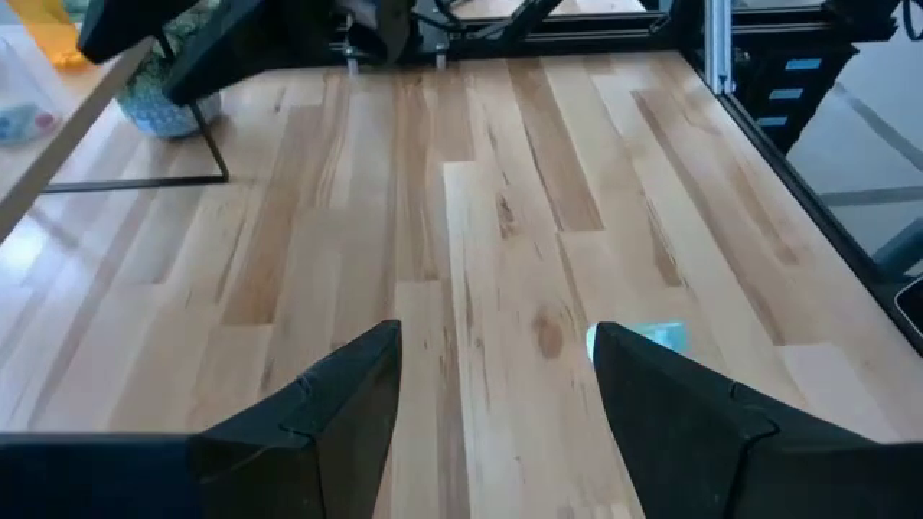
Q1. Side of the translucent orange bottle at pixel (49, 33) with respect to the end effector: left or right?
A1. left

Q2. depth of the translucent orange bottle at pixel (49, 33)
No need to be exact.
A2. 11 inches

Q3. camera image wise should i go up or down to be aiming at the translucent orange bottle at pixel (49, 33)
A3. up

